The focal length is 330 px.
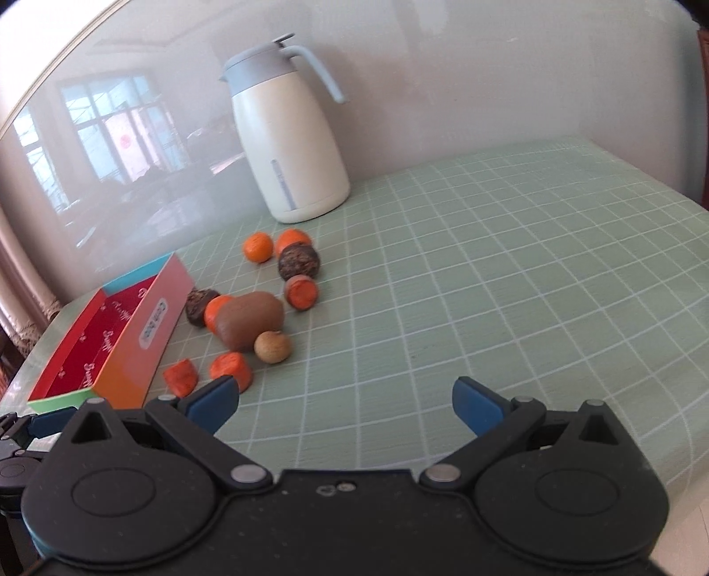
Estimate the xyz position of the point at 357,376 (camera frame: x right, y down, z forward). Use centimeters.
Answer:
(0.7, 5.2, 22.3)

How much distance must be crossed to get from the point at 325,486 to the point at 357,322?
215 mm

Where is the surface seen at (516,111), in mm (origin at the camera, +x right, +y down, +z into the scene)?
(304, -342, 466)

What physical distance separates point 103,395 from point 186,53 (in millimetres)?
548

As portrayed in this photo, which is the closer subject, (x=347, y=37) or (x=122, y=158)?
(x=347, y=37)

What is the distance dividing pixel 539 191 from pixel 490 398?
1.156ft

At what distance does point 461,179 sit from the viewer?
16.61 inches

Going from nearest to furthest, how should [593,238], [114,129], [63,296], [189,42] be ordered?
[593,238], [189,42], [114,129], [63,296]

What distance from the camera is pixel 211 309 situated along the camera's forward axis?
0.295m

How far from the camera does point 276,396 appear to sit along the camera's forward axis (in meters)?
0.231

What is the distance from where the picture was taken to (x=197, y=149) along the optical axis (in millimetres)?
512

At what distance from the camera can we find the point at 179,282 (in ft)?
1.280

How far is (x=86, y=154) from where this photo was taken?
485mm

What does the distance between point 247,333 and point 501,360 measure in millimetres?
190

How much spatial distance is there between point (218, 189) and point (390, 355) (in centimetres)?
49.5

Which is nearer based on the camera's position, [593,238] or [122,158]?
[593,238]

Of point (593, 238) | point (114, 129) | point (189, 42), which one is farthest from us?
point (114, 129)

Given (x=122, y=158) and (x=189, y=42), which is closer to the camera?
(x=189, y=42)

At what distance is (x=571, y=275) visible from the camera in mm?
222

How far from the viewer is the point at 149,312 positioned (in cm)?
31.8

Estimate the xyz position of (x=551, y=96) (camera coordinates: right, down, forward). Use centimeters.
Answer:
(38.1, -38.0, 43.8)

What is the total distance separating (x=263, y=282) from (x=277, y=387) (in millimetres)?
163

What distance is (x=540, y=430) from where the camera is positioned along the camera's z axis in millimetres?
74
